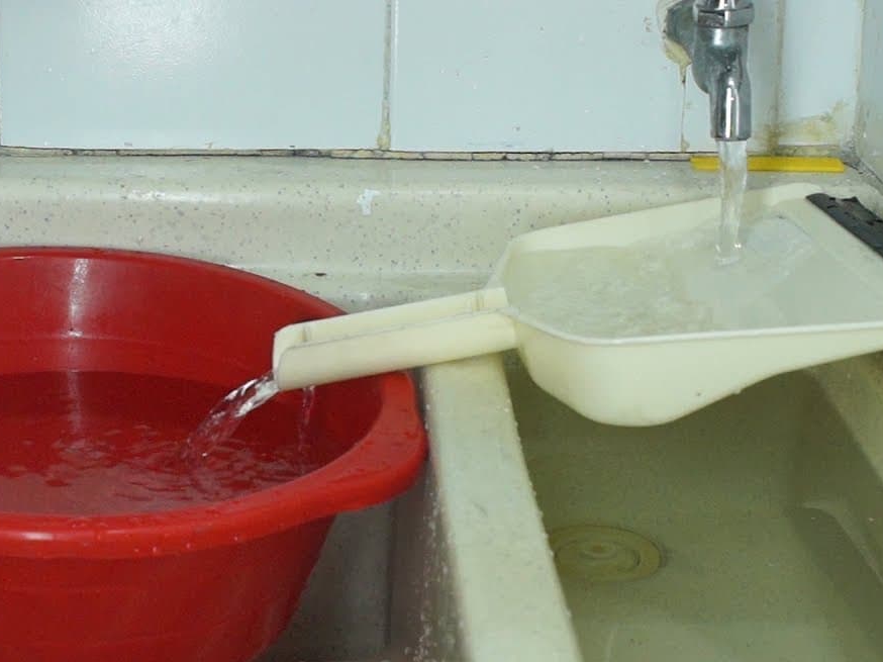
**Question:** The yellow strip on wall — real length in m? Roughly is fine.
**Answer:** 0.1 metres

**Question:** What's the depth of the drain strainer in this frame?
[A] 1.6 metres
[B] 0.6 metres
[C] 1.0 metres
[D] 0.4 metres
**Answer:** A

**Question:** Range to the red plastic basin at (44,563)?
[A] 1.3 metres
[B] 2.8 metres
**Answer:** A

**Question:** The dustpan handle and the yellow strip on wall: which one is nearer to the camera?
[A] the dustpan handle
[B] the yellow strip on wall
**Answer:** A

